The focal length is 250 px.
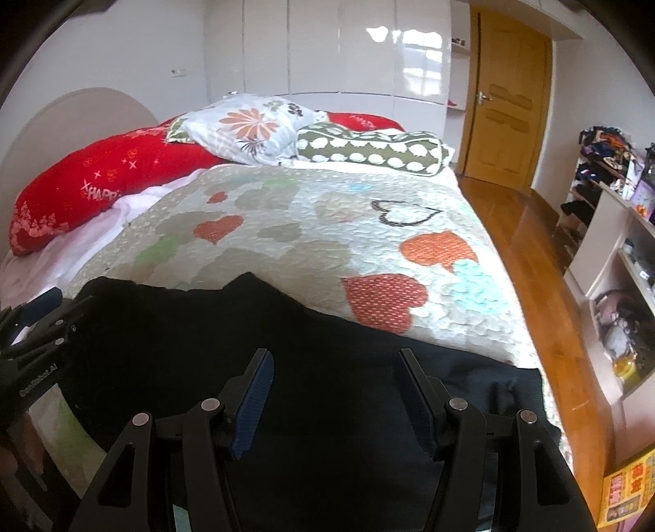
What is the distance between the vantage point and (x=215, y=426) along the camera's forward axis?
0.066 m

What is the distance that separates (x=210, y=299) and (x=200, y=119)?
669 mm

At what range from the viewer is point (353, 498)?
11.9 cm

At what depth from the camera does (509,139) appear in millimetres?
1802

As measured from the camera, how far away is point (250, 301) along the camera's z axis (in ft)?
0.779

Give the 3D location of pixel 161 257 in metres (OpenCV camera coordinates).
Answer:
(-0.269, -0.053, 0.337)

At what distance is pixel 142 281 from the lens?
0.295m

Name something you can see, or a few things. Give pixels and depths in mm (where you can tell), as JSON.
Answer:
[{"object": "pants", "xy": [287, 327], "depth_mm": 220}, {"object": "wooden door", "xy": [508, 102]}, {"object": "wooden floor", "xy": [520, 246], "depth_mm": 1324}]

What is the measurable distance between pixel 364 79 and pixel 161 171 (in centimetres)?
171.6

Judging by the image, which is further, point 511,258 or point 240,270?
point 511,258

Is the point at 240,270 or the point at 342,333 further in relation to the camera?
the point at 240,270

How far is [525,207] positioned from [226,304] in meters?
2.686

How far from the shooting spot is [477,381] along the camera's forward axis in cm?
16.9

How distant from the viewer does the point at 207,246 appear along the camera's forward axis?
352mm

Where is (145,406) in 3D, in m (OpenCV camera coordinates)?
(-0.158, 0.099, 0.157)

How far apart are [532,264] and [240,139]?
163.3 centimetres

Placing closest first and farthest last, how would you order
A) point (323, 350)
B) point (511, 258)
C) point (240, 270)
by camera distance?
point (323, 350)
point (240, 270)
point (511, 258)

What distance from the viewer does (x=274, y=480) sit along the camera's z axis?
127mm
